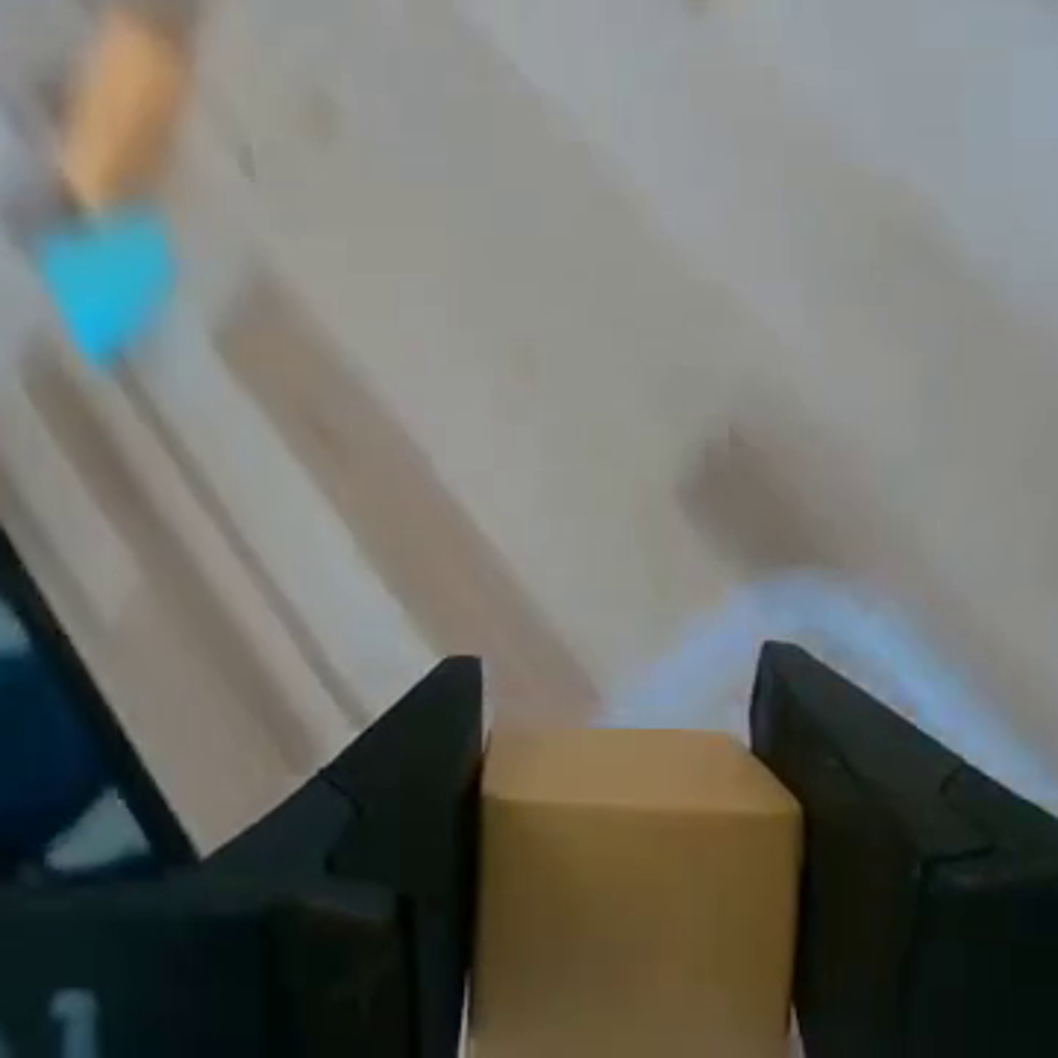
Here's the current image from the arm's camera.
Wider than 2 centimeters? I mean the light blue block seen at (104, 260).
Yes.
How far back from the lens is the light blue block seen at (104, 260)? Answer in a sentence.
The light blue block seen at (104, 260) sits 33.1 centimeters from the camera.
